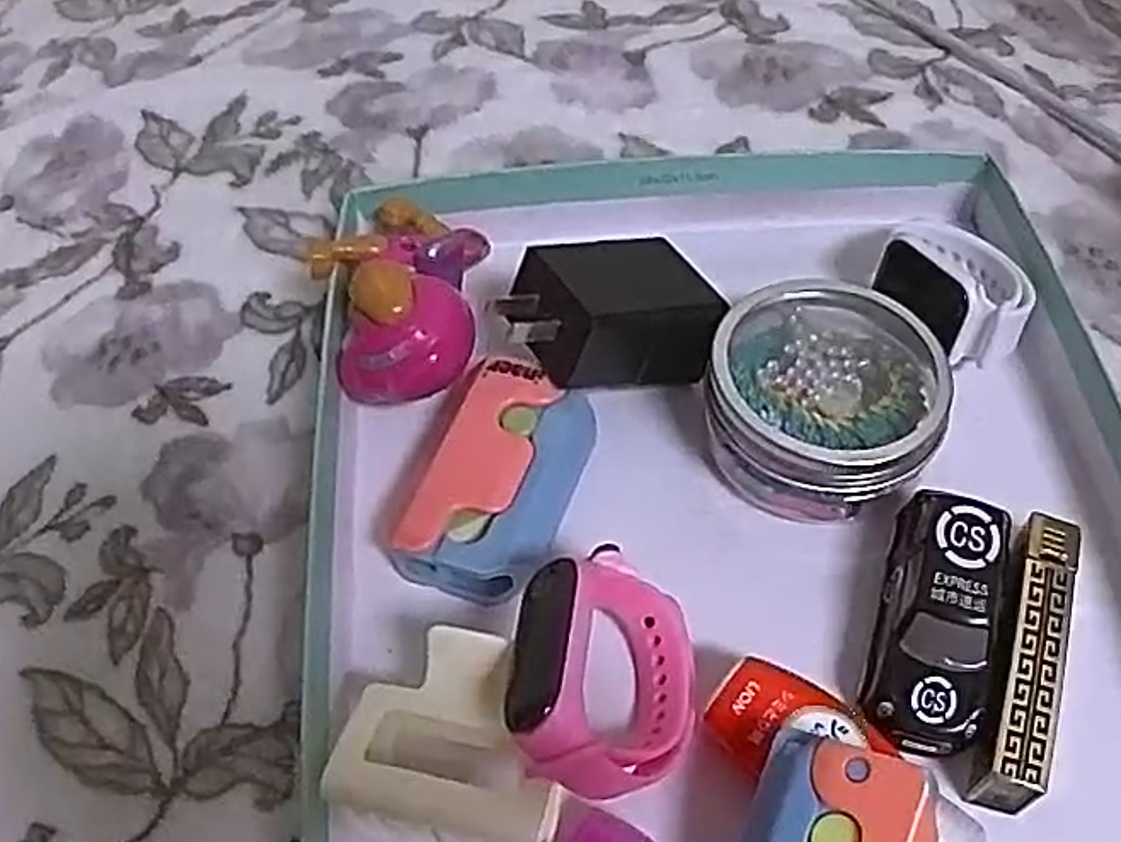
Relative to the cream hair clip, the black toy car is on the right in the image.
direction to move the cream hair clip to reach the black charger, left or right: right
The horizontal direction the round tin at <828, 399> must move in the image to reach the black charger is left.
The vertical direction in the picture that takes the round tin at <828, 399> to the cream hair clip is down.
